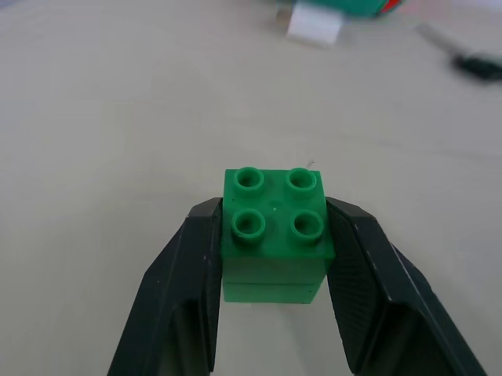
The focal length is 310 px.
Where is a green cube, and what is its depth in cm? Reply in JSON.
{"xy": [274, 228], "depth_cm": 8.6}
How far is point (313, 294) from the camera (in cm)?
9.6
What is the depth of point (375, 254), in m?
0.065
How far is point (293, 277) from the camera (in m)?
0.090
